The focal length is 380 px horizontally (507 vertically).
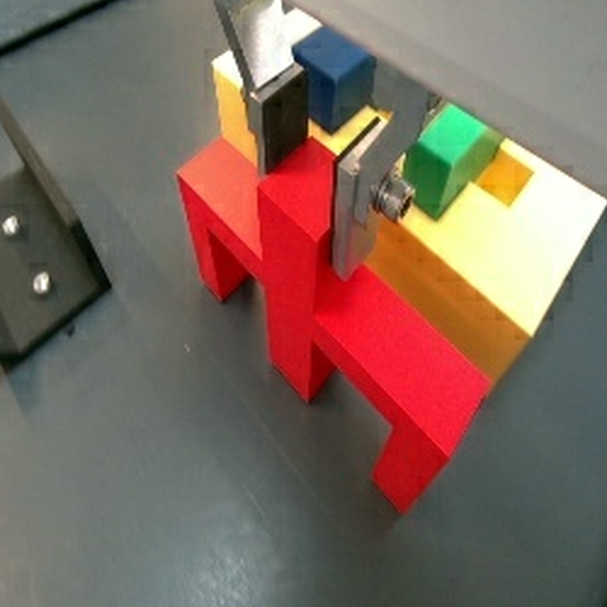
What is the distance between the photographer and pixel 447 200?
0.640 feet

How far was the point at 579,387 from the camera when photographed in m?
0.218

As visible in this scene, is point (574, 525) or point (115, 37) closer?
point (574, 525)

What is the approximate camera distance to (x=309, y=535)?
182mm

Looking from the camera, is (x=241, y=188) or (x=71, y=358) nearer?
(x=241, y=188)

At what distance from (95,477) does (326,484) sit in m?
0.118

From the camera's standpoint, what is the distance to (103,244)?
0.257 m

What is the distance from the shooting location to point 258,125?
0.136 m

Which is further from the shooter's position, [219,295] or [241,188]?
[219,295]

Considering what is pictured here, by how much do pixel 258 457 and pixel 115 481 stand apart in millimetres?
73

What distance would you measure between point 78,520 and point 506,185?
0.273 meters

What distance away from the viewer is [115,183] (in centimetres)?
28.2

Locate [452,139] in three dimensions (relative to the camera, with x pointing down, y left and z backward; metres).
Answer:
(-0.059, -0.071, -0.182)

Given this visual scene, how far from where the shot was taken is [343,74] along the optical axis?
0.674ft

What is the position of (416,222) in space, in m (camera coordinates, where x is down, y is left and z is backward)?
(-0.031, -0.058, -0.195)

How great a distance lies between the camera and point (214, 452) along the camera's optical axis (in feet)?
0.649

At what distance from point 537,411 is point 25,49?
485mm

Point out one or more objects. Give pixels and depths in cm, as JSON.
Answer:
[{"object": "blue block", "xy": [338, 78], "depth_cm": 20.4}, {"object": "green block", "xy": [445, 156], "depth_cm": 17.7}]
